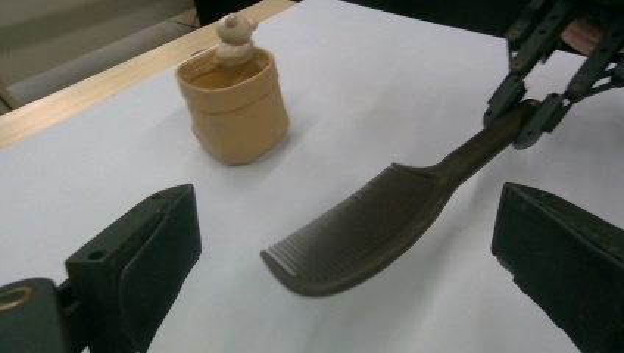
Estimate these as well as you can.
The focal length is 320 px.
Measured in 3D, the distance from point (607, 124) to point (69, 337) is 0.445 m.
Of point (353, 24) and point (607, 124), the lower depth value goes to point (607, 124).
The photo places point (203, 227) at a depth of 0.237 m.
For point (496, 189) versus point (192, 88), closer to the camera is point (192, 88).
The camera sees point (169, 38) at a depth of 1.699 m.
